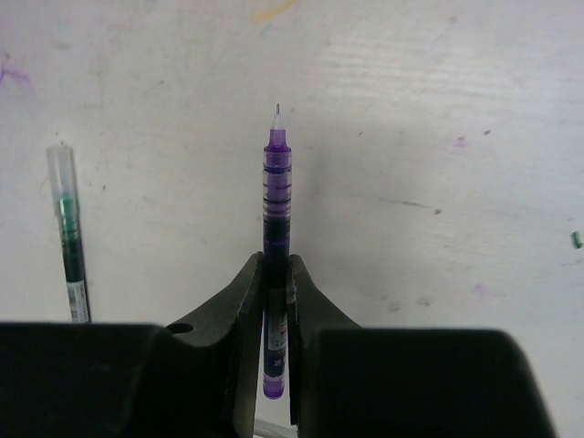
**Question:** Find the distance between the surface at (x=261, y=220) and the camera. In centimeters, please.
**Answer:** Approx. 19.3 centimeters

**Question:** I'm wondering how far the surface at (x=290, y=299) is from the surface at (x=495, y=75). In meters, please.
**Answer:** Approx. 0.133 meters

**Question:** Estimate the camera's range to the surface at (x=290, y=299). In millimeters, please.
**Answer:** Approx. 98 millimeters

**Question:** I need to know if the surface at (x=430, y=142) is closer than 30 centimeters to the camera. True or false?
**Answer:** True

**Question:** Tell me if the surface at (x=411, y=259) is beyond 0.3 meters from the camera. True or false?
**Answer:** False

